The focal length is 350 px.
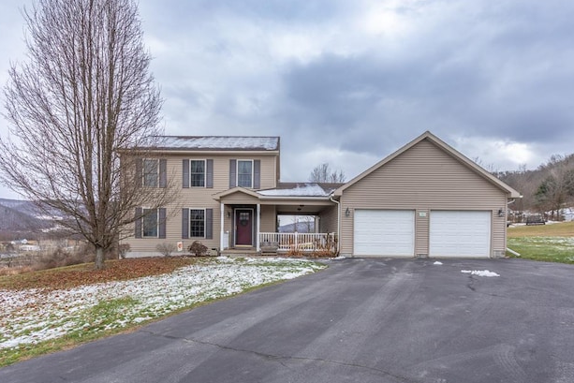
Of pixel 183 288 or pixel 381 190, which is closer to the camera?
pixel 183 288

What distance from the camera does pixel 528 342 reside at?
15.0 feet

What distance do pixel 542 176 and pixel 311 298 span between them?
279 ft

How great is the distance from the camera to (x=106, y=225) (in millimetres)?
12695

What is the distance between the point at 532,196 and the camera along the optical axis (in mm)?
67102

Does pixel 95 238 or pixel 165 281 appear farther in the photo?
pixel 95 238

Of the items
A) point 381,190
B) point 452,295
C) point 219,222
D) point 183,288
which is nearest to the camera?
point 452,295

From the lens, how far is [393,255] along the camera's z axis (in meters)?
14.8

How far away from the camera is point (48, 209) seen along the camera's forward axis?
470 inches

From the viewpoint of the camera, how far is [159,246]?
16.8 m

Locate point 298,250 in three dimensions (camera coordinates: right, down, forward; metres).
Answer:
(0.52, 2.71, 15.96)

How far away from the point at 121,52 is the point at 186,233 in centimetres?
883

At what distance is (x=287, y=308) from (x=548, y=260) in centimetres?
1231

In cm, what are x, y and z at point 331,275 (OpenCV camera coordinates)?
(131, 251, 1032)

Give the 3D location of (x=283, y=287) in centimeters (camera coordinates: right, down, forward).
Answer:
(-9, 238, 857)

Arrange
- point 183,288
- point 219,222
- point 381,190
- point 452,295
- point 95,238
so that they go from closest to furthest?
point 452,295 < point 183,288 < point 95,238 < point 381,190 < point 219,222

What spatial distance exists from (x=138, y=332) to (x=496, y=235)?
1428cm

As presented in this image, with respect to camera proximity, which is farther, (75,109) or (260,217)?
(260,217)

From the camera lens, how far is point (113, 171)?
12.4 metres

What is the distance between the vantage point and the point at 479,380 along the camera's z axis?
138 inches

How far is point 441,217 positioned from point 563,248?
307 inches

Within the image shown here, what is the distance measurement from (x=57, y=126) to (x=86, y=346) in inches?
363

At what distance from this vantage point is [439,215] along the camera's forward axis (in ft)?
48.6
